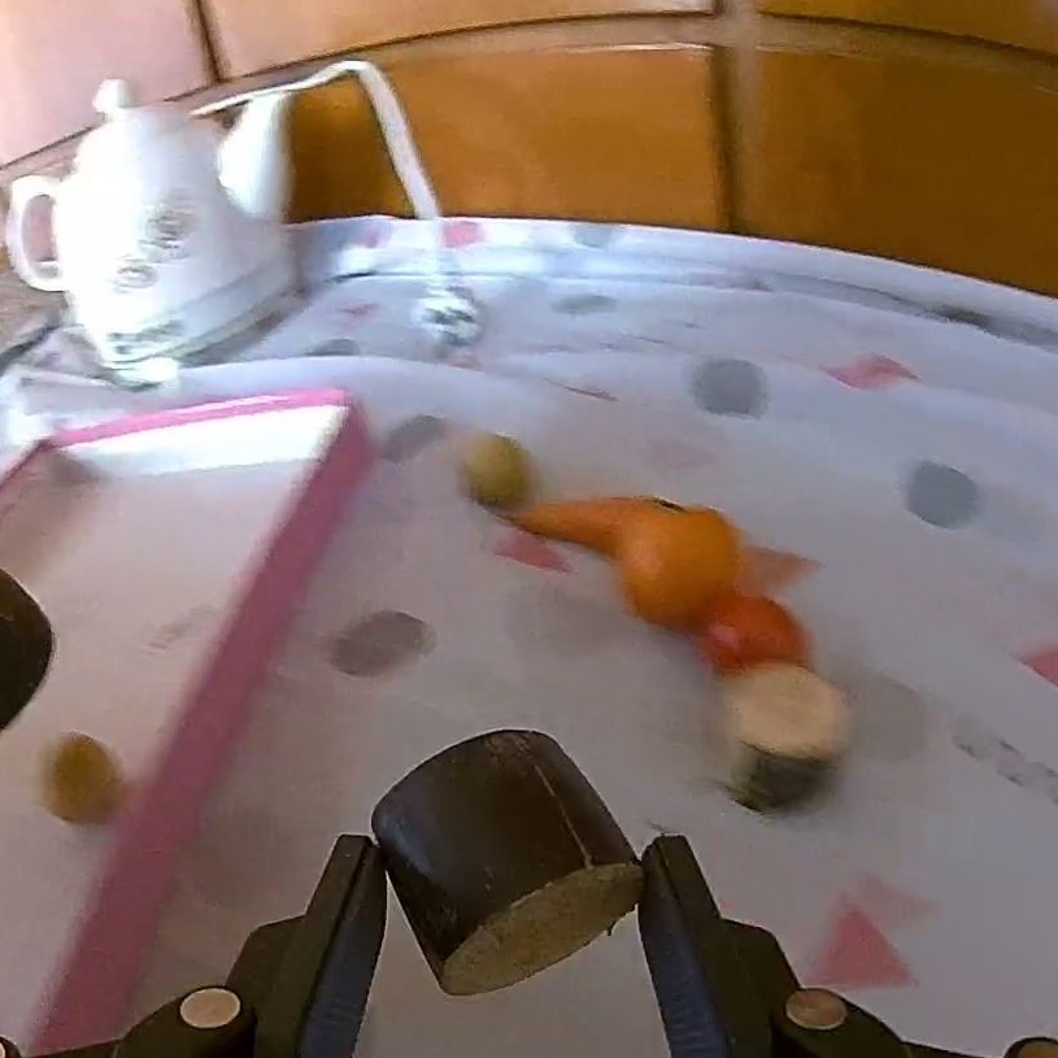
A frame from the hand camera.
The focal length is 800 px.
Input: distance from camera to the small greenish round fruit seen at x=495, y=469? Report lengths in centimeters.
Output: 28 cm
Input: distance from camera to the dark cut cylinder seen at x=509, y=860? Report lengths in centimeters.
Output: 10 cm
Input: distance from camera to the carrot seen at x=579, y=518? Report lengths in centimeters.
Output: 27 cm
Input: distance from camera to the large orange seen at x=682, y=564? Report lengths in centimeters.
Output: 22 cm
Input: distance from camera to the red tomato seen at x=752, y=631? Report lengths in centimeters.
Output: 21 cm
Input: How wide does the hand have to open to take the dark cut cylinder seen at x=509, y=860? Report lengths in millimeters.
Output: 32 mm
